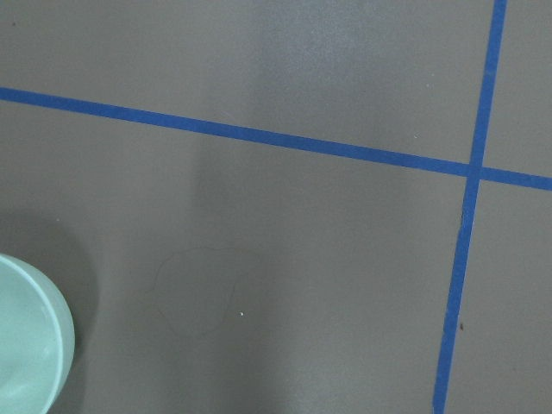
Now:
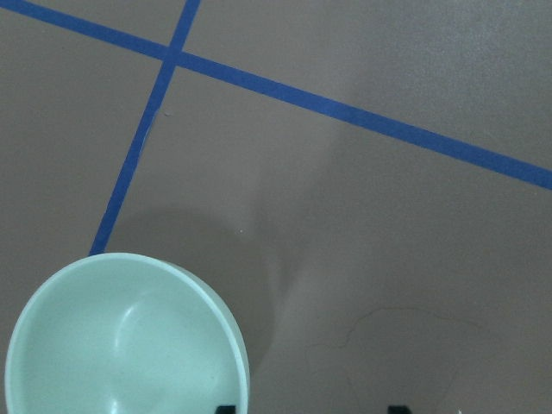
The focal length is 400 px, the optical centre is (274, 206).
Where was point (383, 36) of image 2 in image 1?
[138, 53]
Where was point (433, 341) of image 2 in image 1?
[214, 268]
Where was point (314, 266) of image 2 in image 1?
[119, 234]
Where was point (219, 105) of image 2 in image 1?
[20, 123]
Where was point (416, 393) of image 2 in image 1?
[209, 308]
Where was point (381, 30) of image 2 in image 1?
[136, 48]
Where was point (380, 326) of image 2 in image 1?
[176, 266]
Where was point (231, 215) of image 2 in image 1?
[46, 208]
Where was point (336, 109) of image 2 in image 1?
[114, 111]
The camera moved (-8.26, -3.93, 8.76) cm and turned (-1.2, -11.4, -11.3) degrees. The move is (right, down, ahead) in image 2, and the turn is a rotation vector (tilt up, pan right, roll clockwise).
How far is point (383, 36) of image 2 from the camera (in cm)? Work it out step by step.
In image 1: (138, 53)
Lens distortion: small
Corrected for the turn = (138, 53) rotated by (1.2, 11.4, 11.3) degrees = (253, 34)
Parallax in x = 253 - 383 = -130 px
Pixels from centre = 253 - 274 = -21 px
Depth = (focal length * move right - pixels from centre * move ahead) / parallax = (400 * (-8.26) - (-21) * 8.76) / (-130) = (-3304 - (-183.96)) / (-130) = -3120.04 / (-130) = 24.0 cm
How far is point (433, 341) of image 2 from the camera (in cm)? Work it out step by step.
In image 1: (214, 268)
Lens distortion: small
Corrected for the turn = (214, 268) rotated by (1.2, 11.4, 11.3) degrees = (284, 254)
Parallax in x = 284 - 433 = -149 px
Pixels from centre = 284 - 274 = 10 px
Depth = (focal length * move right - pixels from centre * move ahead) / parallax = (400 * (-8.26) - 10 * 8.76) / (-149) = (-3304 - 87.6) / (-149) = -3391.6 / (-149) = 22.8 cm
